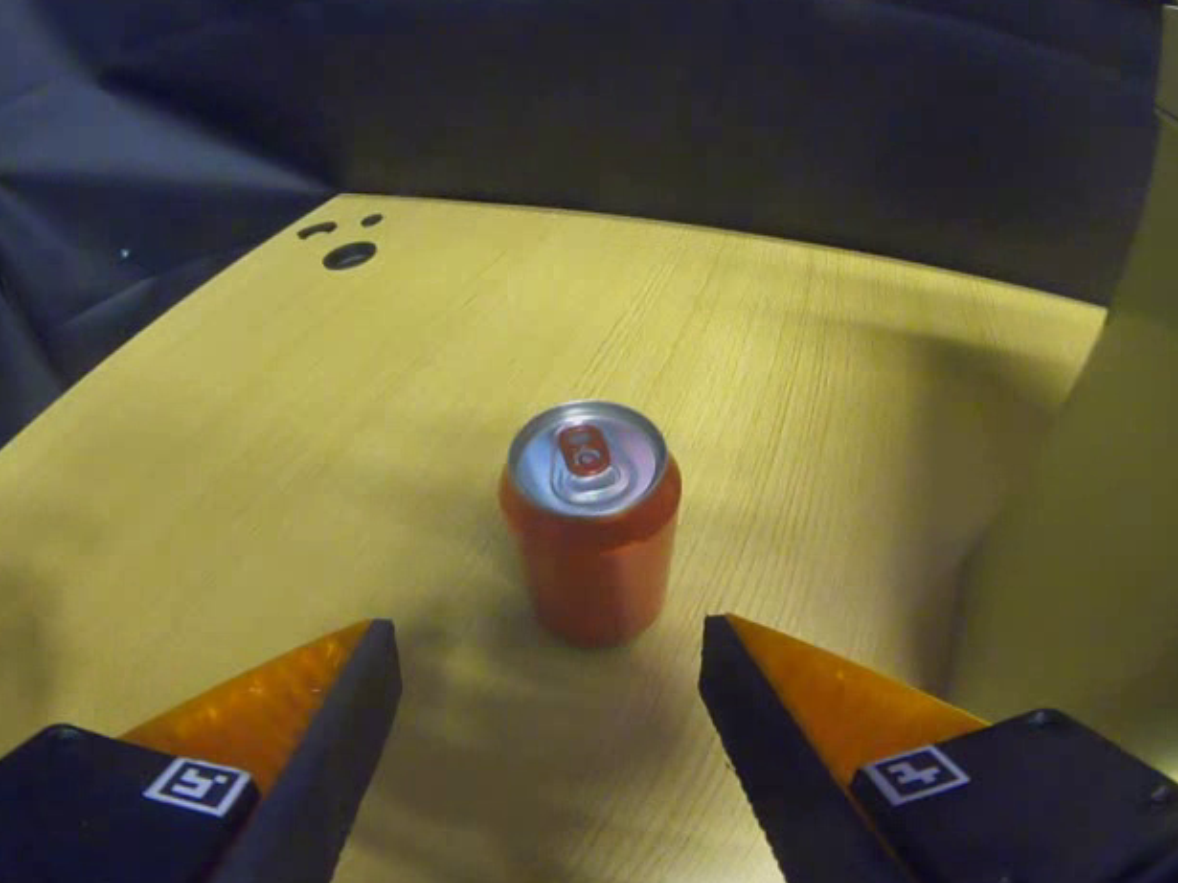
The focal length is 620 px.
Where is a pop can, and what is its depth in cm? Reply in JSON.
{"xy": [590, 523], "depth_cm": 18.2}
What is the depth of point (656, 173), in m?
0.482
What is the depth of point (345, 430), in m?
0.383
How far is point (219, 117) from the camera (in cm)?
58.7
